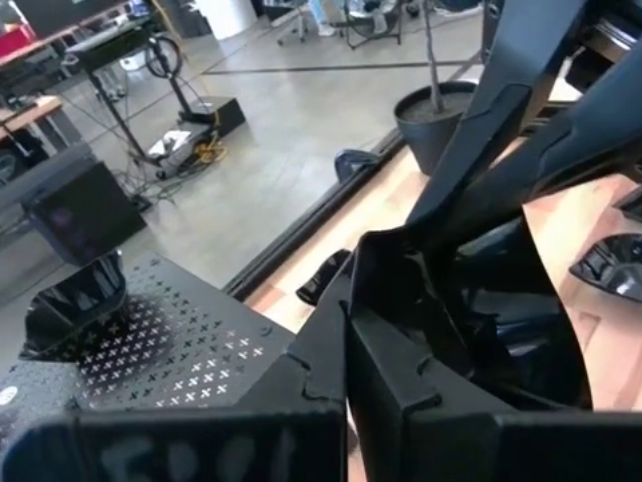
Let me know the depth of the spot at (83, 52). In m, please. 2.81m.
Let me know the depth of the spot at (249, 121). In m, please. 3.54m.
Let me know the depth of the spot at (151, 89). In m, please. 4.53m.
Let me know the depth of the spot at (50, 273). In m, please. 2.61m.
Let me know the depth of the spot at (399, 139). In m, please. 0.72m.
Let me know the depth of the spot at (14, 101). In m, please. 2.58m.
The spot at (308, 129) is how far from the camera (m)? 3.06m.
